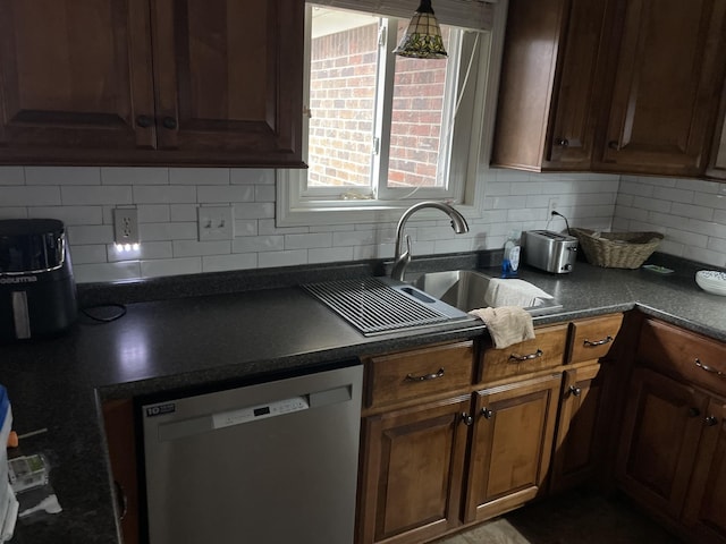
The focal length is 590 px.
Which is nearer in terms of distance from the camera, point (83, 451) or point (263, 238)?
point (83, 451)

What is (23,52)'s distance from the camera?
1351 millimetres

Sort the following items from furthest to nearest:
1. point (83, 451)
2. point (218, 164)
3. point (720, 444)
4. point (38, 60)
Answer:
point (720, 444) > point (218, 164) > point (38, 60) > point (83, 451)

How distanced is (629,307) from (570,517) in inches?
34.9

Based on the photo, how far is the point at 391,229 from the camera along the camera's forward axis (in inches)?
93.4

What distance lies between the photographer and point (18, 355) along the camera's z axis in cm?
154

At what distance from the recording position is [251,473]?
1.61 m

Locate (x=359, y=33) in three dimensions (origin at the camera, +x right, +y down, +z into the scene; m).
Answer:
(-0.02, -0.95, 2.32)

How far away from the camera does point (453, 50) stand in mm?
2445

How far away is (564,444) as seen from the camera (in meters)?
2.27

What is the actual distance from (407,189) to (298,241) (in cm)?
57

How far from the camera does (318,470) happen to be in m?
1.72

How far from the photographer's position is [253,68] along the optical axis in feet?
5.26

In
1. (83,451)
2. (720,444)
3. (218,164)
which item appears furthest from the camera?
(720,444)

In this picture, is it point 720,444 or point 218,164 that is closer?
point 218,164

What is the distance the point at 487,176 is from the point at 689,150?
785 mm

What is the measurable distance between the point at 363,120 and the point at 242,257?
0.76 m

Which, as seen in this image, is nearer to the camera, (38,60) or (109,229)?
(38,60)

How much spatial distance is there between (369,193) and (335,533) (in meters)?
1.29

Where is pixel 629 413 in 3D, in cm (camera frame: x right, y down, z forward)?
(104, 55, 230)

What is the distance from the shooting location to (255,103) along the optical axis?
1.63 m

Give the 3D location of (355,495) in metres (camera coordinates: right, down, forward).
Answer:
(-0.02, 0.70, 1.83)

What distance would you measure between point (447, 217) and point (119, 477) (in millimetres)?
1575
